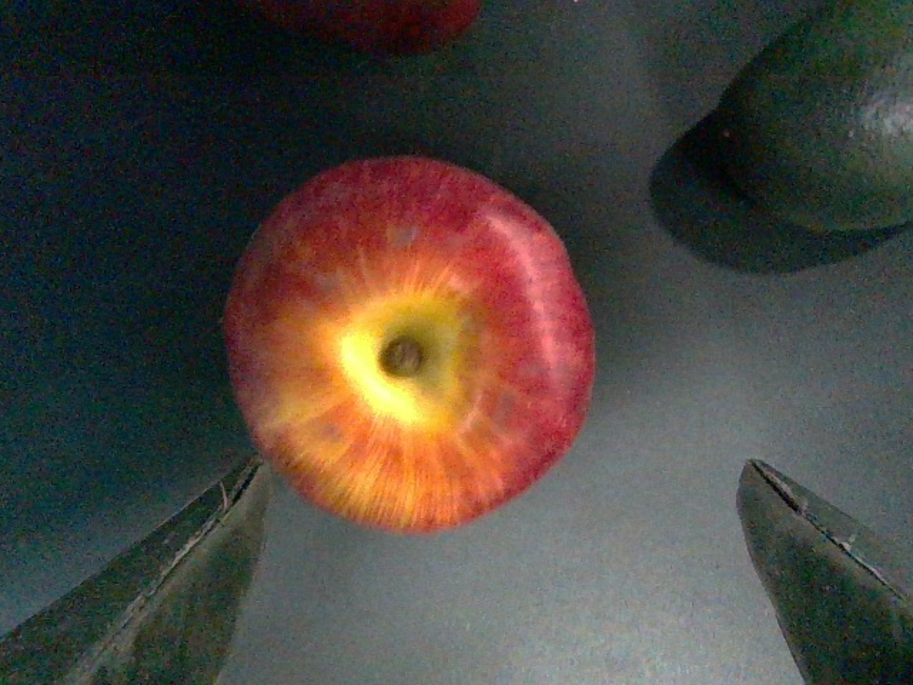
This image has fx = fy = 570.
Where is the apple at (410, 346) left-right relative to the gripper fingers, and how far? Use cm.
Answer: 1.6 to the left
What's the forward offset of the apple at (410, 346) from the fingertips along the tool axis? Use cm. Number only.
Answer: 1.2
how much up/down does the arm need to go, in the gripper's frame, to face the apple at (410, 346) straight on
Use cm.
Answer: 2.0 up
